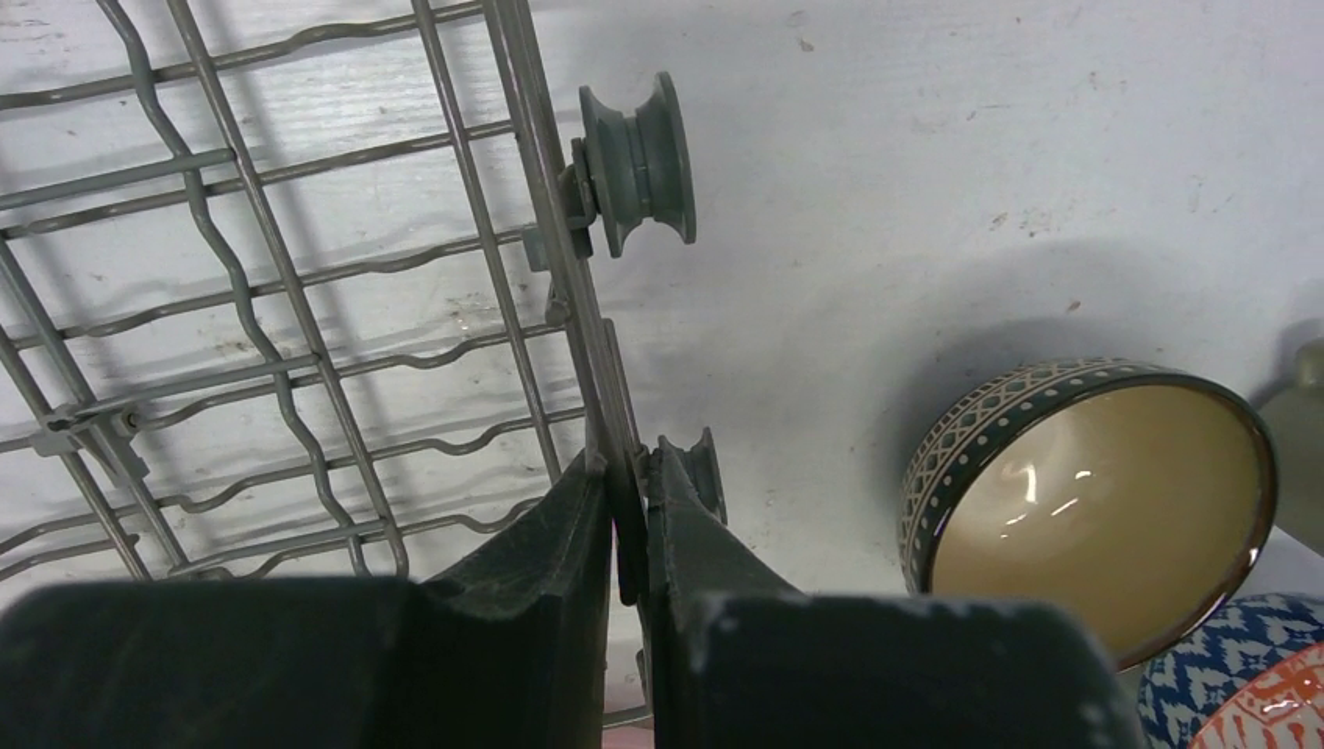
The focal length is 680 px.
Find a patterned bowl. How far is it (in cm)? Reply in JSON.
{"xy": [1092, 475], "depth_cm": 24.2}
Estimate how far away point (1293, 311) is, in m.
0.245
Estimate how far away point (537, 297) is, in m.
0.210
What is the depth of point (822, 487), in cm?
25.1
